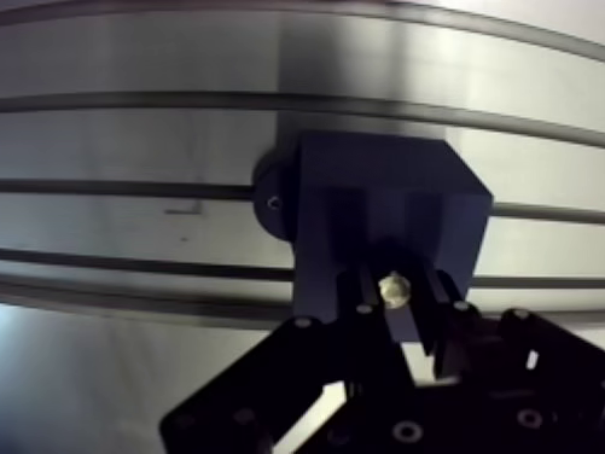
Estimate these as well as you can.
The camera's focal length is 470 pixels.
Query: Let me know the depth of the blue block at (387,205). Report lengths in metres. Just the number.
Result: 0.169
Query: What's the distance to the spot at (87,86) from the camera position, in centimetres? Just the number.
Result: 21.3
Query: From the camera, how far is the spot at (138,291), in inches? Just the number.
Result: 10.8
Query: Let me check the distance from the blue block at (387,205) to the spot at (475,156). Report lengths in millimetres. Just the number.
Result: 92
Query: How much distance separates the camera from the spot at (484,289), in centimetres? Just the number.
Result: 27.4
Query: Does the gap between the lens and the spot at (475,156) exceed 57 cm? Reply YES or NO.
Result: NO
